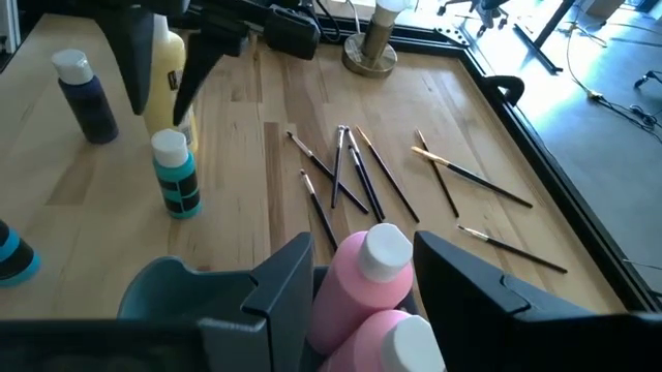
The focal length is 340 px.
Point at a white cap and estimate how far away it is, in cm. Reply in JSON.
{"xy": [385, 253], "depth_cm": 17.7}
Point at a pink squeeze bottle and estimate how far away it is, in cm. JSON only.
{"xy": [366, 283], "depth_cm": 18.9}
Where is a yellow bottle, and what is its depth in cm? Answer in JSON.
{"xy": [169, 50], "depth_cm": 29.2}
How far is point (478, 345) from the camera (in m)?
0.068
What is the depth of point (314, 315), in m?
0.258
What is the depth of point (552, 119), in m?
2.260
